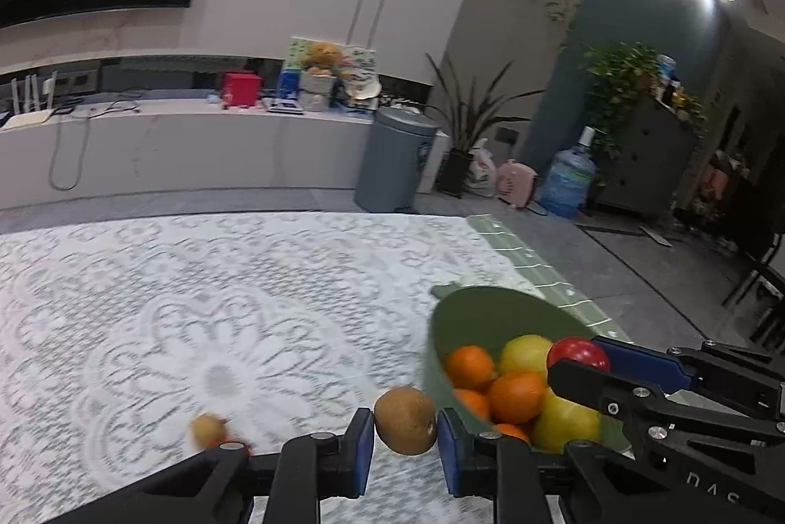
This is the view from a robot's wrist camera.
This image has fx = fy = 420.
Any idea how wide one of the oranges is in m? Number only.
0.045
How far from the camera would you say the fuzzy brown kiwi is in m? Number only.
0.149
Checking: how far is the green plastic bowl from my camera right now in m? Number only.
0.384
